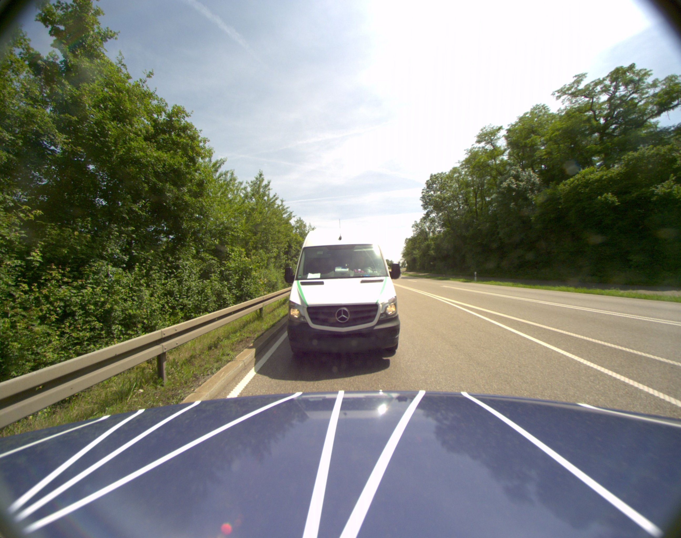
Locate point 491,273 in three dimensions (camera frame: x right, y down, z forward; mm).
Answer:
(20529, 256, 32770)

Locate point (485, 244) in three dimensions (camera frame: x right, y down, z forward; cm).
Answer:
(1887, -360, 3138)

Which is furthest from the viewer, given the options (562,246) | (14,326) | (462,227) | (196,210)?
(462,227)

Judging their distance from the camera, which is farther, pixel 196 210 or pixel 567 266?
pixel 567 266

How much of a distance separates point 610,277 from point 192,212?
87.7 ft

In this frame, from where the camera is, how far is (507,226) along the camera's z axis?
25.8m

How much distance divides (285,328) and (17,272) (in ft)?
14.2

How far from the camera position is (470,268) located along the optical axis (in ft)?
130

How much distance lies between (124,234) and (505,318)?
1125 centimetres

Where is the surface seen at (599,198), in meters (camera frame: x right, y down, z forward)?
(20.00, -5.69, 18.55)

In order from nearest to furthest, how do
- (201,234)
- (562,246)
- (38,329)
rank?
(38,329) < (201,234) < (562,246)

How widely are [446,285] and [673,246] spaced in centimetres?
1374

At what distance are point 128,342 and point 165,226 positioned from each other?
15.1ft

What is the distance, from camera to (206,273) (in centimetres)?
904

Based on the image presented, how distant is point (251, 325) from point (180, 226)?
3.82 metres

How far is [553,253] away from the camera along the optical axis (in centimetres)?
2579

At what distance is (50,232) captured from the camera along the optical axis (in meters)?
4.80

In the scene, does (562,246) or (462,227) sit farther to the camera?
(462,227)

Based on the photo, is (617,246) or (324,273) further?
(617,246)

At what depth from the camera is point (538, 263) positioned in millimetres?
25418

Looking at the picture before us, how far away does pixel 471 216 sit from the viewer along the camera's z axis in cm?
4526

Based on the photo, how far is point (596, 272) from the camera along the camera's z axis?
18984mm

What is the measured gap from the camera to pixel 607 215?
17.0m
